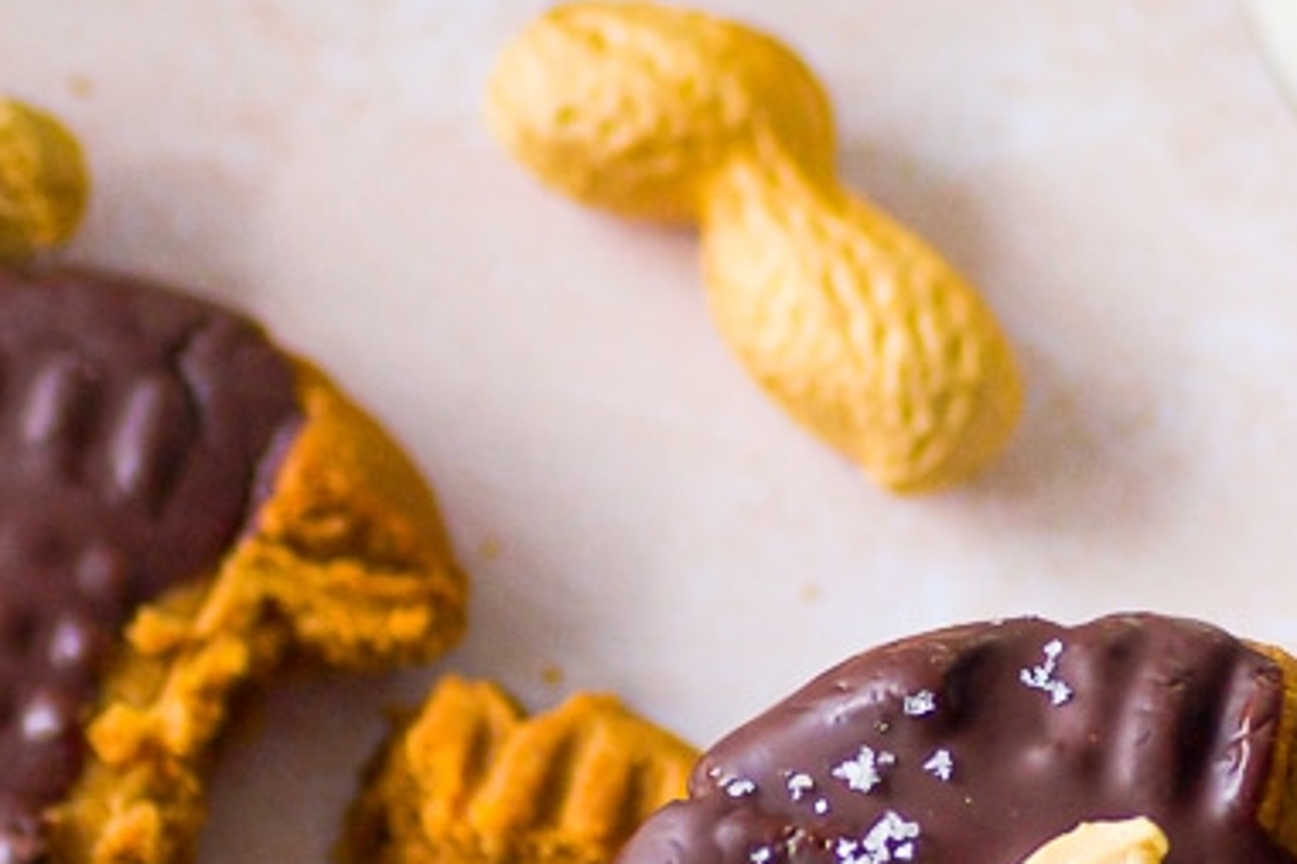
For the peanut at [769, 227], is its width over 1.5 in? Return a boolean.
false
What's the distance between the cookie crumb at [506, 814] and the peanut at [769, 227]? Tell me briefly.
Estimated: 2 in.
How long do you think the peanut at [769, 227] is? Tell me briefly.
2 in, roughly.
